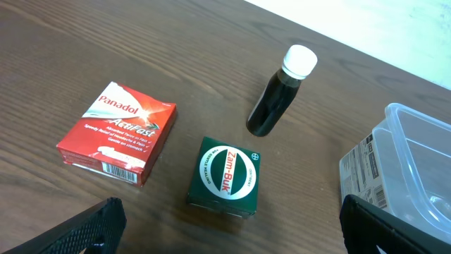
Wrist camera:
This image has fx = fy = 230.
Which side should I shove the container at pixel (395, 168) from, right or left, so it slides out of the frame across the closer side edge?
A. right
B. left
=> B. left
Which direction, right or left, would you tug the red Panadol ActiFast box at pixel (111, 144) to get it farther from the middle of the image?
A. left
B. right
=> A. left
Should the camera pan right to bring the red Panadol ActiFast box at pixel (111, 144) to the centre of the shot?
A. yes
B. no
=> B. no
